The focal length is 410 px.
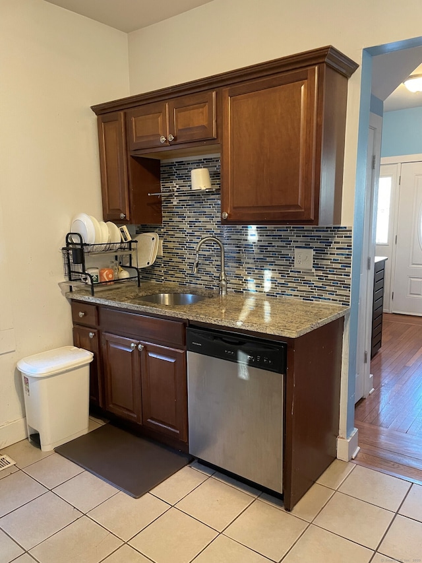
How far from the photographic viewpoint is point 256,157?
2.17 meters

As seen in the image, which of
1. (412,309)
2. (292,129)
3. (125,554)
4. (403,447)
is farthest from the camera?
(412,309)

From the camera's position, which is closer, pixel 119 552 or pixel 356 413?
pixel 119 552

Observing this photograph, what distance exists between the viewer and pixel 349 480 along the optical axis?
219 centimetres

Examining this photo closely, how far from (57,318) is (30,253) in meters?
0.49

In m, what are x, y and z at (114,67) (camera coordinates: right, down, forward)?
(-0.71, -1.58, 3.04)

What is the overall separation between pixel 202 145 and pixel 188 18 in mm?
995

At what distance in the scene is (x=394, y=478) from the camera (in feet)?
7.20

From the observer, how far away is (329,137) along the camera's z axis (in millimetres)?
2033

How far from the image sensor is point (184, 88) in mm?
2373

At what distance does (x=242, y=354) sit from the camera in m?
1.95

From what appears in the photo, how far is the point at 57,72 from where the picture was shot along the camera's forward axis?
2.70 meters

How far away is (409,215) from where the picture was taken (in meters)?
5.46

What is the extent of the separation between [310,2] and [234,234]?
1341 mm

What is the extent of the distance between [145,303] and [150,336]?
0.66 ft

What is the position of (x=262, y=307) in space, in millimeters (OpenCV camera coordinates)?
(287, 144, 2314)

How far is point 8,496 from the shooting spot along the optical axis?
6.86ft

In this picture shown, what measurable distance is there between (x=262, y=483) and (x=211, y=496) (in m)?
0.27

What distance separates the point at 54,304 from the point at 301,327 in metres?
1.76

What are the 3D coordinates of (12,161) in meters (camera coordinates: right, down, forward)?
(-1.21, -0.73, 2.51)

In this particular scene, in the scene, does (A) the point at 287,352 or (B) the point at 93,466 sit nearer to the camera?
(A) the point at 287,352

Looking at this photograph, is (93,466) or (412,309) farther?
(412,309)

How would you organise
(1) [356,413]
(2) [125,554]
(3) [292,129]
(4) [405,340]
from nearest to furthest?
(2) [125,554], (3) [292,129], (1) [356,413], (4) [405,340]
